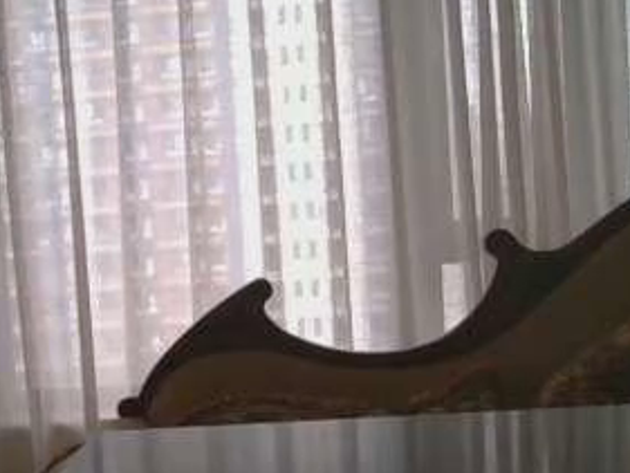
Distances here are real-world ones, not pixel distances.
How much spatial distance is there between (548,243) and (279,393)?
1.072 meters

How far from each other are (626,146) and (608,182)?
0.376ft

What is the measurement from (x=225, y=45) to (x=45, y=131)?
58.7cm

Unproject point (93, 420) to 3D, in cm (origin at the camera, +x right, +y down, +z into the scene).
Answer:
(-63.5, 52.6, 244.7)

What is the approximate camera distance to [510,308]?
2073 millimetres

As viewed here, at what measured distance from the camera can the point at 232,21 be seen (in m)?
2.633

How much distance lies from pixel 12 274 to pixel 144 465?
2.140m

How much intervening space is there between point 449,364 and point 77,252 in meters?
1.179

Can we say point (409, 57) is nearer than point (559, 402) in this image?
No

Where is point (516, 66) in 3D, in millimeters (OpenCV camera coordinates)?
(572, -487, 2700)

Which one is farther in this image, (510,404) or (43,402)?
(43,402)

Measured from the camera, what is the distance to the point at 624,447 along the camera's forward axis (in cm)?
63.9

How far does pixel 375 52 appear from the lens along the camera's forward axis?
266.3 centimetres

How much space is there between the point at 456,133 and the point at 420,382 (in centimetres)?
97.4

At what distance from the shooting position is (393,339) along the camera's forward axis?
263.6 centimetres

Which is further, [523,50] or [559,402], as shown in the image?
[523,50]

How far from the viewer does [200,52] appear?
2624 mm

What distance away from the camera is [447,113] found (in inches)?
105.30

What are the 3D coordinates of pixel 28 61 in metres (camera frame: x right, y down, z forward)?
(-0.855, -0.522, 2.590)

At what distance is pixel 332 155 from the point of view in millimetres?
2647

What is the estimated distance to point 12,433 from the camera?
8.458 ft
